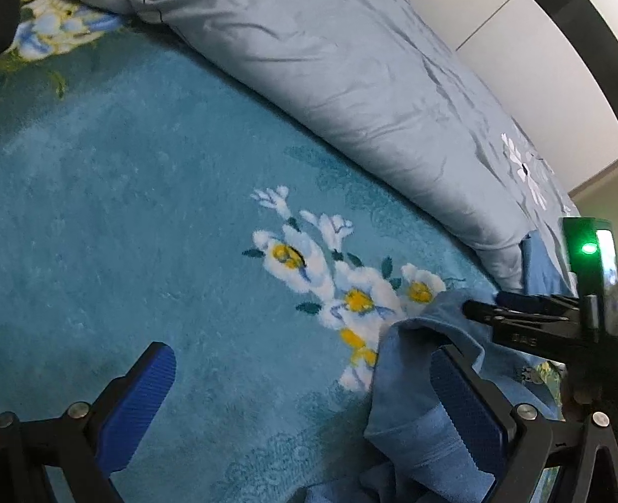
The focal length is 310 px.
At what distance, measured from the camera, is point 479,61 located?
104.9 centimetres

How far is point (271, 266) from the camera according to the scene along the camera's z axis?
216 millimetres

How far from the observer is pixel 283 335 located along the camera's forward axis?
0.651ft

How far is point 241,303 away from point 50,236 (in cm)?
13.5

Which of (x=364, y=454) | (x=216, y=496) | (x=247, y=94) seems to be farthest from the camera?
(x=247, y=94)

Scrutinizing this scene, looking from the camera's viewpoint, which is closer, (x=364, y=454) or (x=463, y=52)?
(x=364, y=454)

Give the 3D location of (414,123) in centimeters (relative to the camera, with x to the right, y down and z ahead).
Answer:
(12.3, -14.7, 32.2)

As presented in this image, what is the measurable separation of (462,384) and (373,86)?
12.77 inches

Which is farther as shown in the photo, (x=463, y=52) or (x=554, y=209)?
(x=463, y=52)

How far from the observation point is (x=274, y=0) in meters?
0.267

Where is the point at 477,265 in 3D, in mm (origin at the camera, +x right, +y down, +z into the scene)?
(214, 18, 352)

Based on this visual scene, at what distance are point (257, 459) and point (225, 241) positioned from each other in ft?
0.470

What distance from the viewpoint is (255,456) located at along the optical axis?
152mm

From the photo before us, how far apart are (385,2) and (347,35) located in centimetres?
48.1

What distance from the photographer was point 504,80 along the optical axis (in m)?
1.046

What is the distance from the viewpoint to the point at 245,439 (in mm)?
154

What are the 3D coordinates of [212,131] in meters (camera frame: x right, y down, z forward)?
(-0.081, -0.102, 0.240)

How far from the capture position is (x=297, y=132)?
28.9 centimetres

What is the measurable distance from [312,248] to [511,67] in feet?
4.727

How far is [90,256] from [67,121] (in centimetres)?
12.3

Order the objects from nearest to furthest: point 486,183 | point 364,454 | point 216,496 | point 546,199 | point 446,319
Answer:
point 216,496 < point 364,454 < point 446,319 < point 486,183 < point 546,199

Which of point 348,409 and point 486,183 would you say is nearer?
point 348,409

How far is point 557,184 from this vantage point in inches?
33.22
